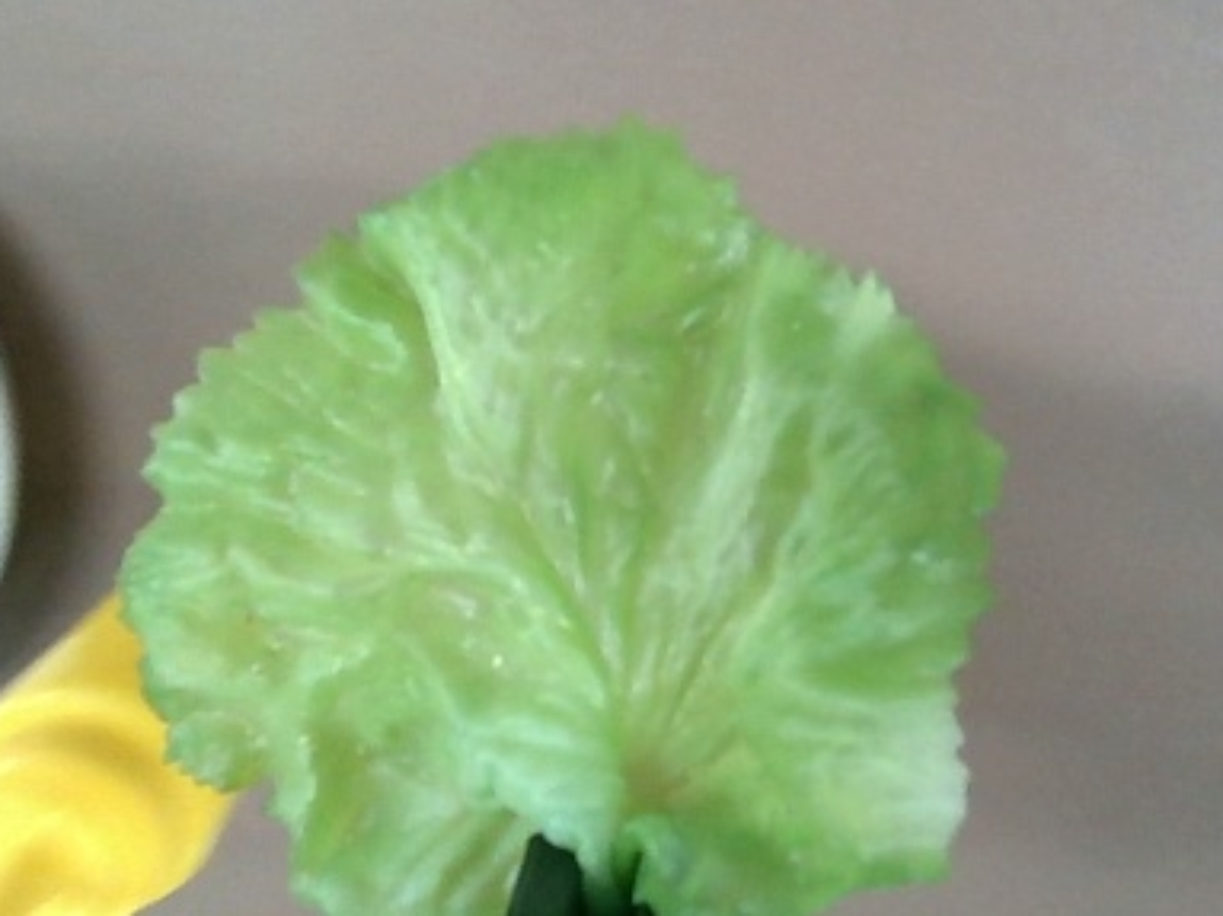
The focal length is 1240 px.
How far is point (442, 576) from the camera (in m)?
0.146
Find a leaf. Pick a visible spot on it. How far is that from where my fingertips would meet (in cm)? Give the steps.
Where the fingertips would meet: pixel (623, 911), depth ~ 16.4 cm
Leaf: pixel (569, 550), depth ~ 14.5 cm
Ahead = object depth - fingertip depth = 14.5 - 16.4 = -1.9 cm
Right of the fingertips ~ -0.5 cm
Down from the fingertips ~ -4.9 cm
Total distance = sqrt(ahead**2 + right**2 + down**2) = sqrt((-1.9)**2 + (-0.5)**2 + (-4.9)**2) = 5.3 cm
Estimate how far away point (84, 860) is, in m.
0.206
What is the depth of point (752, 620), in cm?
14.8
